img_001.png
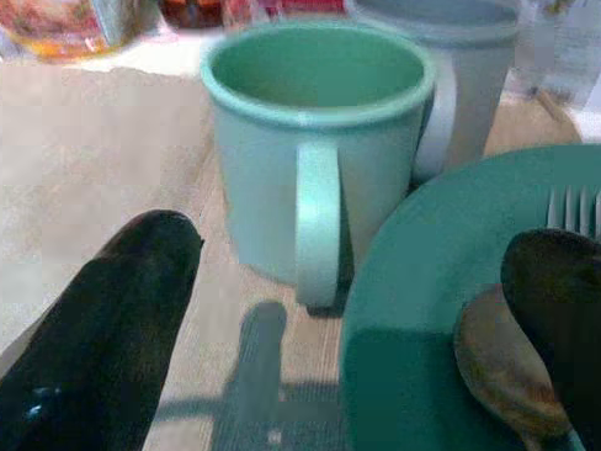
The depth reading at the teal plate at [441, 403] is 14.7 centimeters.
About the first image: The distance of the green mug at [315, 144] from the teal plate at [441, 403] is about 8.4 centimeters.
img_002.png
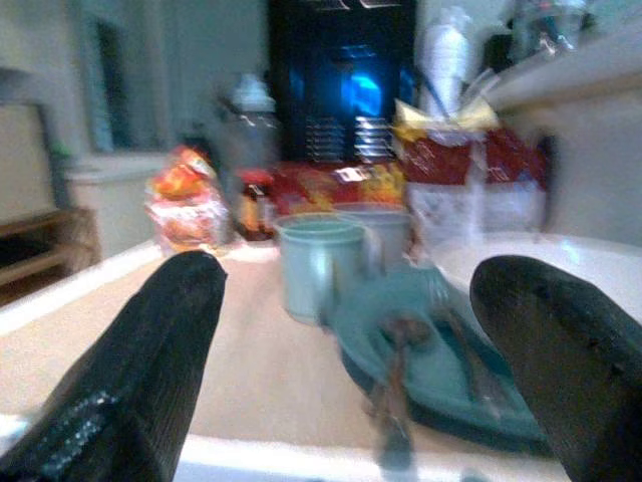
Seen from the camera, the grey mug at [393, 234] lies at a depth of 40.6 centimeters.
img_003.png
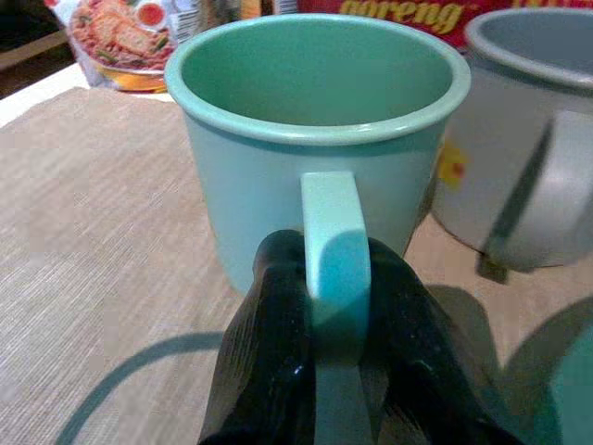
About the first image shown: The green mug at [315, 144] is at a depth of 14.6 centimeters.
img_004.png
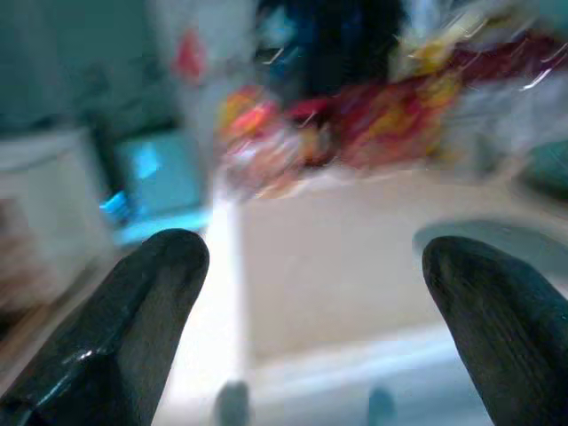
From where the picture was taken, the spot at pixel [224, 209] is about 42.5 centimeters away.
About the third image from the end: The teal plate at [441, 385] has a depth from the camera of 25.2 centimeters.
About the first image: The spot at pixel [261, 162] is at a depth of 16.1 centimeters.
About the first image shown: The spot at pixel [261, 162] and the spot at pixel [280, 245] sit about 3.5 centimeters from each other.
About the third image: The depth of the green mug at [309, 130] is 8.1 centimeters.
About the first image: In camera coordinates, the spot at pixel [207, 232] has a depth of 22.3 centimeters.
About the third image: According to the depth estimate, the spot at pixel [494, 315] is 14.1 centimeters from the camera.
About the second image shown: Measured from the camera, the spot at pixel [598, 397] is 6.4 centimeters away.
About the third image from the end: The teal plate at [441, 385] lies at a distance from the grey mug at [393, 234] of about 18.1 centimeters.
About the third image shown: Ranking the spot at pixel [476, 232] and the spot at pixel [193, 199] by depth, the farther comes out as the spot at pixel [193, 199].
